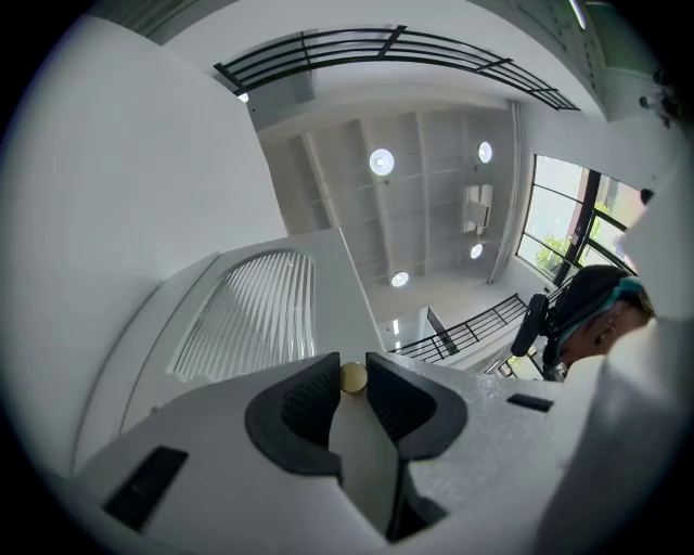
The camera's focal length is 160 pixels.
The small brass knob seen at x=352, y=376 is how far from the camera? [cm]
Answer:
about 10.4 cm
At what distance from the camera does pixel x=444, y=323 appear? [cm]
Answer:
about 484.6 cm
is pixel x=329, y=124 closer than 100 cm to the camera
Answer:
no
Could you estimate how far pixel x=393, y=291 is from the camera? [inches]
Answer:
about 236.6 in
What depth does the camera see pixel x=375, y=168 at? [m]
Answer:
about 3.116 m
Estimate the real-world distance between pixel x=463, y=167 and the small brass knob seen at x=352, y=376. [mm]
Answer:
about 5914 mm
